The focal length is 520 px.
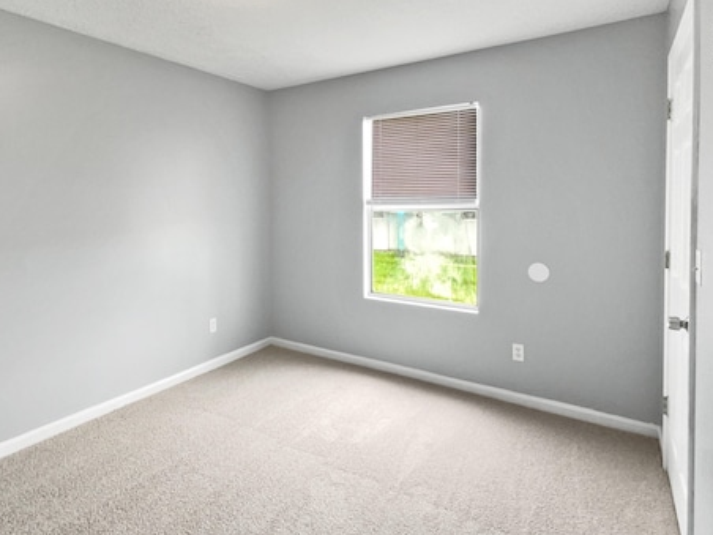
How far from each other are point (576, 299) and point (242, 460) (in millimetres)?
2317

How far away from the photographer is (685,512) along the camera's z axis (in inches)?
85.6

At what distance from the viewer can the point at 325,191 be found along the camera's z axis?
453cm

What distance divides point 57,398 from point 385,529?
2173mm

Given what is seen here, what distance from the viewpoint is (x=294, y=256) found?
15.6 ft

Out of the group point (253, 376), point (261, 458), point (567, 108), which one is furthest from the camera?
point (253, 376)

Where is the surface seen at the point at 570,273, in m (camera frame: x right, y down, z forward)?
(1.36, 0.05, 3.48)

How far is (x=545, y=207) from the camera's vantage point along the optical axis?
3.54 meters

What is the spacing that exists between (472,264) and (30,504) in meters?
3.15

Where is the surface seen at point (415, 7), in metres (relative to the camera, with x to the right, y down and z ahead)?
(0.30, -1.39, 2.87)

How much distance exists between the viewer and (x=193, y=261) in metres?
4.04

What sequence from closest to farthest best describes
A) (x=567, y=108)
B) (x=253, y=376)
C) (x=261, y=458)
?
(x=261, y=458) < (x=567, y=108) < (x=253, y=376)

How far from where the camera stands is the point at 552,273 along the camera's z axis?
3.55m

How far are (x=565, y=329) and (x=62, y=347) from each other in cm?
324

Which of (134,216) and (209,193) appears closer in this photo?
(134,216)

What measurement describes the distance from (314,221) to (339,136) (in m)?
0.76

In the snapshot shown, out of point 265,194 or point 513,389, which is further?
point 265,194

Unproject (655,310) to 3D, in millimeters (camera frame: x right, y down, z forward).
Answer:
(1737, 256, 3225)

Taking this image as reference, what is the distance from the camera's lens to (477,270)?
386 centimetres

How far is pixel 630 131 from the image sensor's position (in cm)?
322

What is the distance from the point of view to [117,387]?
3424 mm

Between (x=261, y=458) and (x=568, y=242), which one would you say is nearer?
(x=261, y=458)

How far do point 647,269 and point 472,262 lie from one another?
1.11 metres
